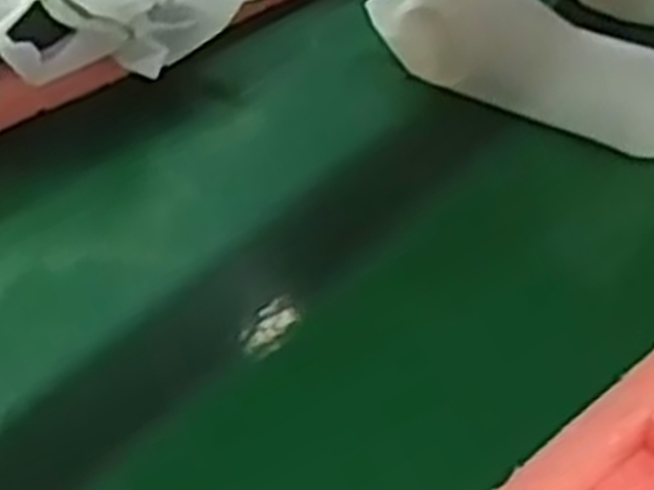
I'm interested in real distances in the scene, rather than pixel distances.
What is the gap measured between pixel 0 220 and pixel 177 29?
15.9 cm

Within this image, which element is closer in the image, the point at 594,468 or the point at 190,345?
the point at 594,468

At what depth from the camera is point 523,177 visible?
67.9cm

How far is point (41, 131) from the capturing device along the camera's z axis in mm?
711

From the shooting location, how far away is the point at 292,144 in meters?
0.72

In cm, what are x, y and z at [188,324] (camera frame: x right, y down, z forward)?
(-6.8, 3.9, 58.4)

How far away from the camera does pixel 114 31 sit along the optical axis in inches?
26.04

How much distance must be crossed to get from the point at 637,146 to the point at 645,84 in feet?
0.15

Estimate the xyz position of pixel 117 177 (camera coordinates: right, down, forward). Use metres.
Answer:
(-0.128, -0.042, 0.725)

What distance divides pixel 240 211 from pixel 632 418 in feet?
0.98

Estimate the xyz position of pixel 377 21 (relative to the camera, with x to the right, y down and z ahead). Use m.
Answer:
(0.031, -0.134, 0.714)

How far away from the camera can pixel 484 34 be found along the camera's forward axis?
2.232 ft

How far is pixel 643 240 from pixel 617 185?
1.32 inches

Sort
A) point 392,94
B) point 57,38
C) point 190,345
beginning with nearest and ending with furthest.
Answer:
point 190,345 < point 57,38 < point 392,94

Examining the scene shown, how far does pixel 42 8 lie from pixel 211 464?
0.854 feet

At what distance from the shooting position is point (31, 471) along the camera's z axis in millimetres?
535

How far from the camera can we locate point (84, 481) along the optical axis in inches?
21.00

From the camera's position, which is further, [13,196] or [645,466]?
[13,196]

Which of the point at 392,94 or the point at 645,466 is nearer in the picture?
the point at 645,466

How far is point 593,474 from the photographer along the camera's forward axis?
0.50 meters

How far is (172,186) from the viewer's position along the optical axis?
2.388 feet

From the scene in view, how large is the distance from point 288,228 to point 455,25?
154mm

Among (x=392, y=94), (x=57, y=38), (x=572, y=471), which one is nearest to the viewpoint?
(x=572, y=471)
